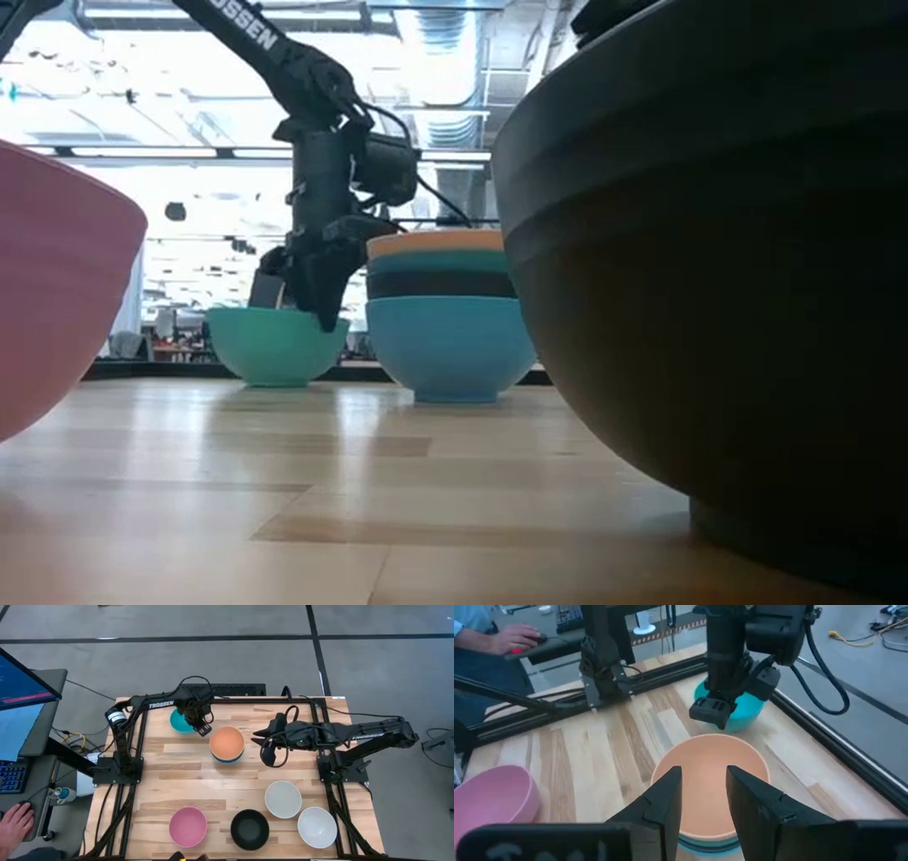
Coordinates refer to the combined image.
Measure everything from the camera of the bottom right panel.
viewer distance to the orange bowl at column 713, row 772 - 38.2 centimetres
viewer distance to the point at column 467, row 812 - 39.3 centimetres
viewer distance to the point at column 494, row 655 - 78.3 centimetres
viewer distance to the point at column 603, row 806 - 42.1 centimetres
